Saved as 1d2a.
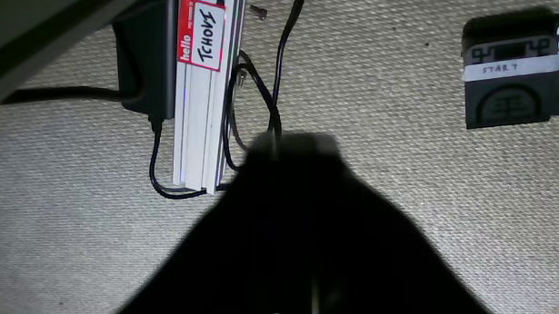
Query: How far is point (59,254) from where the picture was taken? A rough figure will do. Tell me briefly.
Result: 93 centimetres or so.
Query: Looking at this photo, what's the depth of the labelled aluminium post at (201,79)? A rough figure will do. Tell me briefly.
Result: The camera is 58 centimetres from the labelled aluminium post at (201,79).
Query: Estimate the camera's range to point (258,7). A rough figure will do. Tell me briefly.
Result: 59 centimetres from the camera.
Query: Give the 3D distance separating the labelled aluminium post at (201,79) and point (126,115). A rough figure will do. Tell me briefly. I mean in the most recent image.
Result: Around 20 centimetres, point to point.
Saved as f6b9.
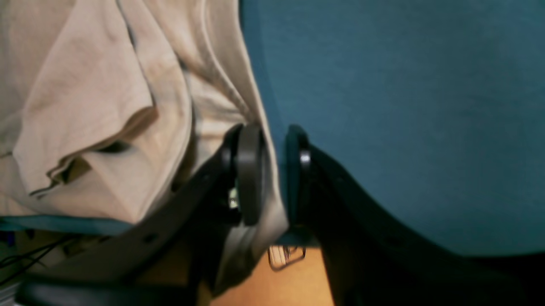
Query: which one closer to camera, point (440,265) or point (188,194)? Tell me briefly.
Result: Point (440,265), I think.
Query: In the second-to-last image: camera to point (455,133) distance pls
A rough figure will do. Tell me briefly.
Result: Estimated at 63 centimetres.
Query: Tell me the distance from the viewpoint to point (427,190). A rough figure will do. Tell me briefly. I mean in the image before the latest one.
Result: That's 68 centimetres.
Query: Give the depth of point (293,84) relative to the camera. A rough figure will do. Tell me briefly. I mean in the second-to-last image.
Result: I'd estimate 64 centimetres.
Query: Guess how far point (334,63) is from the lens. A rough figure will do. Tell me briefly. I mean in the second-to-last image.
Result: It's 61 centimetres away.
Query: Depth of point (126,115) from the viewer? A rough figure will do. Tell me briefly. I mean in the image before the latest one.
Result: Around 74 centimetres.
